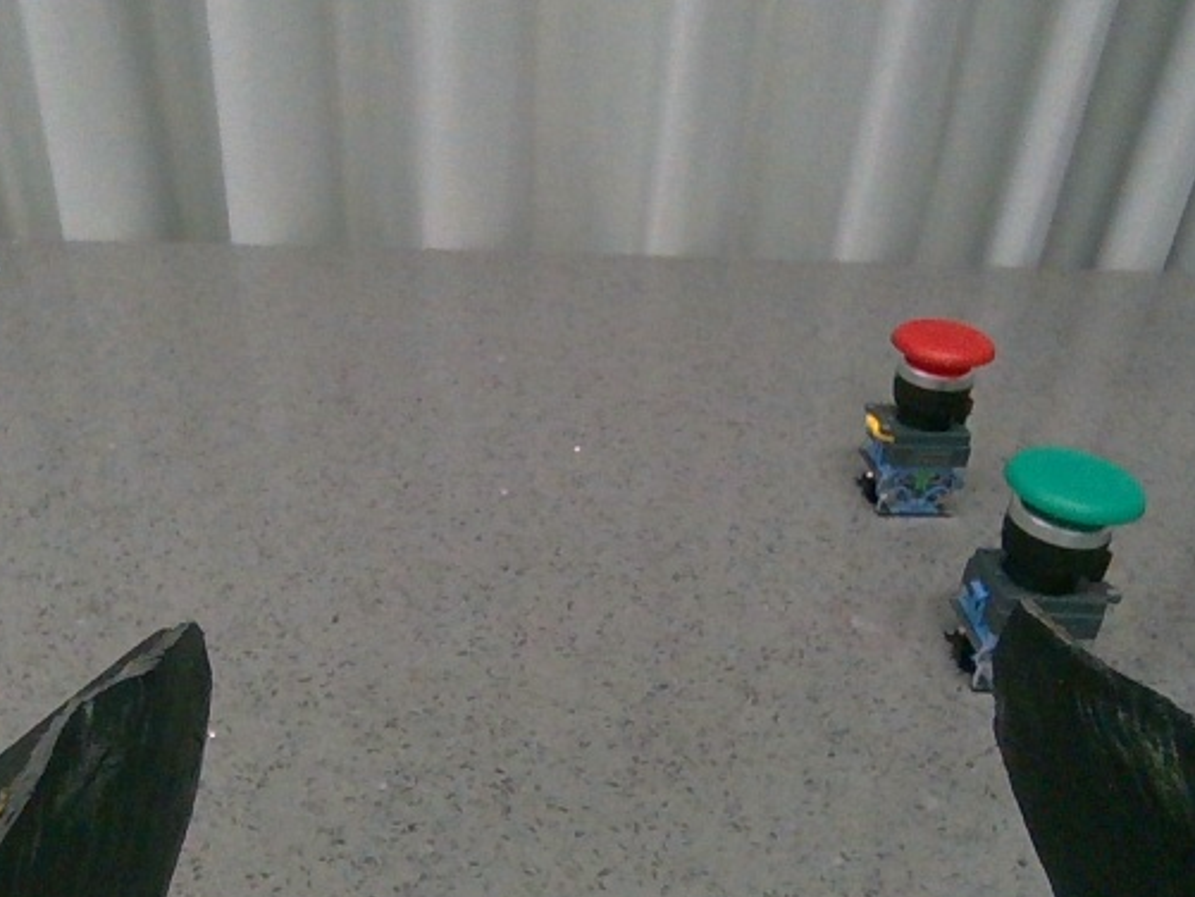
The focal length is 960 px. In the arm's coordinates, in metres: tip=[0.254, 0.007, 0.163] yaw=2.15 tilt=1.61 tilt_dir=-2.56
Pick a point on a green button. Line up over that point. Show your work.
Green button: at (1053, 552)
Going straight down, the gripper lands: below the picture
Gap right in the picture ≈ 0.160 m
Gap up in the picture ≈ 0.156 m
Picture right, in the arm's axes = (cos(yaw), sin(yaw)) = (cos(2.15), sin(2.15)) = (-0.547, 0.837)
Picture up, in the arm's axes = (-sin(yaw), cos(yaw)) = (-0.837, -0.547)
Move = gap right × picture right + gap up × picture up = 0.160 × (-0.547, 0.837) + 0.156 × (-0.837, -0.547) = (-0.218, 0.049) m
New position = tip + move = (0.254, 0.007) + (-0.218, 0.049) = (0.036, 0.056) m
Length of the move = √((-0.218)² + 0.049²) = 0.223 m
Lined up to begin with (within 0.02 m)? 0.223 ≥ 0.02, so no
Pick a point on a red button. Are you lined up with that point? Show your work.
Red button: at (929, 416)
Going straight down, the gripper lands: below the picture
Gap right in the picture ≈ 0.165 m
Gap up in the picture ≈ 0.258 m
Picture right, in the arm's axes = (cos(yaw), sin(yaw)) = (cos(2.15), sin(2.15)) = (-0.547, 0.837)
Picture up, in the arm's axes = (-sin(yaw), cos(yaw)) = (-0.837, -0.547)
Move = gap right × picture right + gap up × picture up = 0.165 × (-0.547, 0.837) + 0.258 × (-0.837, -0.547) = (-0.306, -0.003) m
New position = tip + move = (0.254, 0.007) + (-0.306, -0.003) = (-0.052, 0.004) m
Length of the move = √((-0.306)² + (-0.003)²) = 0.306 m
Lined up (within 0.02 m)? 0.306 ≥ 0.02, so no
